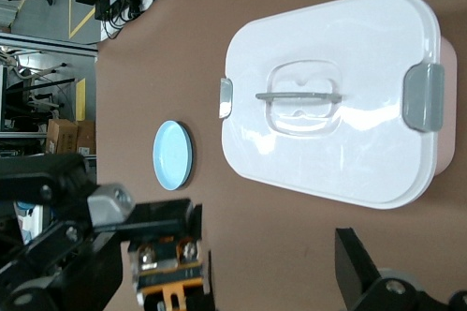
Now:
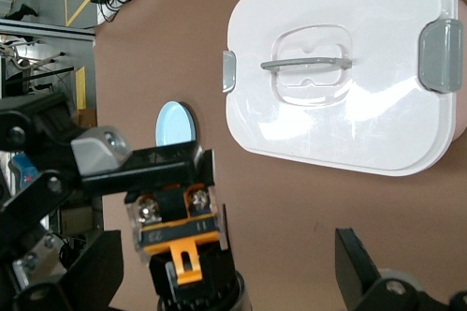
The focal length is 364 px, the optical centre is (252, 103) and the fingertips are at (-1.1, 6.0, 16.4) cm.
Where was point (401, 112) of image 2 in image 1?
[386, 148]
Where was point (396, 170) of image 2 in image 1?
[380, 203]
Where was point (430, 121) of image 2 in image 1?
[413, 158]
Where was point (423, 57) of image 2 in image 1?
[407, 98]
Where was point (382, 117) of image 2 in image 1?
[368, 151]
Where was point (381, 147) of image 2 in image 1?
[367, 180]
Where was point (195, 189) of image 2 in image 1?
[186, 241]
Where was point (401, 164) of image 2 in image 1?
[386, 197]
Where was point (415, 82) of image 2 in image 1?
[400, 121]
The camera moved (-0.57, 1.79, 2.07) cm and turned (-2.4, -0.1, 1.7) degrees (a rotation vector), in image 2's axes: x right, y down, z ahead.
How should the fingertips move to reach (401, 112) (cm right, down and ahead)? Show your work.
Same point in image 1: (386, 148)
Lens distortion: small
Without the rotation = (386, 148) rotated by (2.4, 0.1, -1.7) degrees = (387, 129)
Shift in y = 129 − 112 = 17 px
Pixels from centre = 129 − 103 = 26 px
Depth = (focal length × move down − pixels from centre × move ahead) ÷ shift = (364 × 1.79 − 26 × 2.07) ÷ 17 = (651.56 − 53.82) ÷ 17 = 597.74 ÷ 17 = 35.2 cm
Right of the camera ≈ 14.6 cm
Down from the camera ≈ 0.9 cm
Offset = (right, down, depth) − fingertips = (14.6, 0.9, 35.2) − (-1.1, 6.0, 16.4) = (15.7, -5.1, 18.8) cm
Would the fingertips close on that exact spot? no
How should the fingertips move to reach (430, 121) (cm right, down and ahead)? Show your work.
Same point in image 1: (413, 158)
Lens distortion: small
Without the rotation = (413, 158) rotated by (2.4, 0.1, -1.7) degrees = (414, 138)
Shift in y = 138 − 121 = 17 px
Pixels from centre = 138 − 103 = 35 px
Depth = (focal length × move down − pixels from centre × move ahead) ÷ shift = (364 × 1.79 − 35 × 2.07) ÷ 17 = (651.56 − 72.45) ÷ 17 = 579.11 ÷ 17 = 34.1 cm
Right of the camera ≈ 16.9 cm
Down from the camera ≈ 1.7 cm
Offset = (right, down, depth) − fingertips = (16.9, 1.7, 34.1) − (-1.1, 6.0, 16.4) = (18.0, -4.3, 17.7) cm
Would the fingertips close on that exact spot? no
